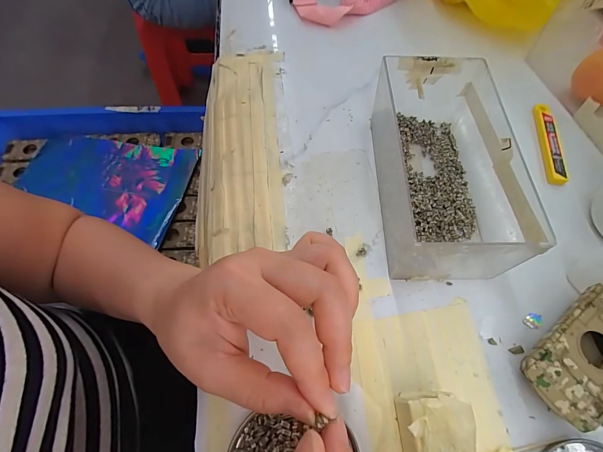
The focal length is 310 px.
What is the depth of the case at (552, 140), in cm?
31.8
